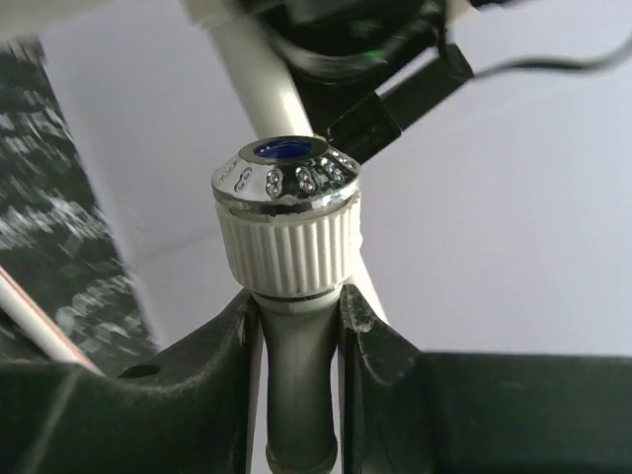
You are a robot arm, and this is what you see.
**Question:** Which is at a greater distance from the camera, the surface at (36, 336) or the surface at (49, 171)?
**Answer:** The surface at (49, 171) is further.

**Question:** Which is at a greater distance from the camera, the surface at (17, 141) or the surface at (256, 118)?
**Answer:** The surface at (17, 141) is further.

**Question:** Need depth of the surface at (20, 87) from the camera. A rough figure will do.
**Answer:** Looks like 0.61 m.

